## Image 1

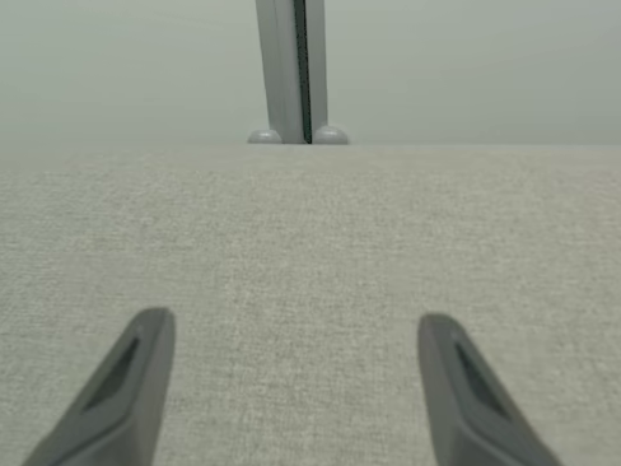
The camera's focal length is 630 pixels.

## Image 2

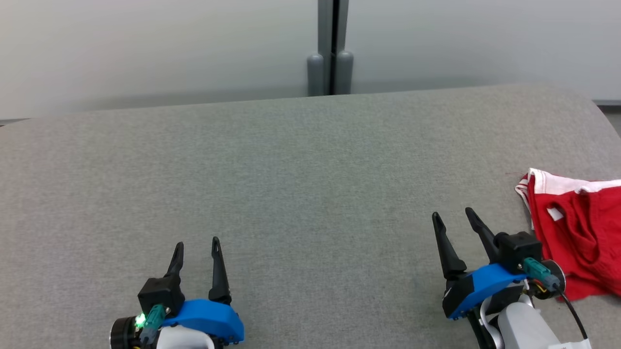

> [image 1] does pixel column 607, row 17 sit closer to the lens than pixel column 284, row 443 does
no
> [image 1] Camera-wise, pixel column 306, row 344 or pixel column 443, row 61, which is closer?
pixel column 306, row 344
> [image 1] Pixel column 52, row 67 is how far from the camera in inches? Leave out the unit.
26.5
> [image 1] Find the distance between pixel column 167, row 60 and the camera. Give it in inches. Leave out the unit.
25.9
